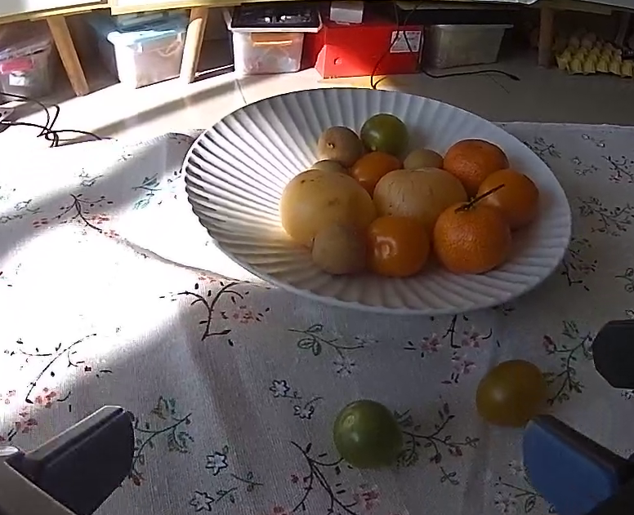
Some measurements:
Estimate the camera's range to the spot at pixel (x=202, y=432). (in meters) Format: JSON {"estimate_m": 0.233}
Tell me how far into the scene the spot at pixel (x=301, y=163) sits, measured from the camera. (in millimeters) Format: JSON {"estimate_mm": 364}
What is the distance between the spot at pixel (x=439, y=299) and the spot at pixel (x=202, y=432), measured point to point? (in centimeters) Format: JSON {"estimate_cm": 11.5}
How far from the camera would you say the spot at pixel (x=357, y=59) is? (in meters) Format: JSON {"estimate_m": 1.232}
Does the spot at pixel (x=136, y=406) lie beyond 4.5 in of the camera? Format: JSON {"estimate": true}
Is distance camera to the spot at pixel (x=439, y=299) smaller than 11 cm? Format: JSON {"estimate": false}
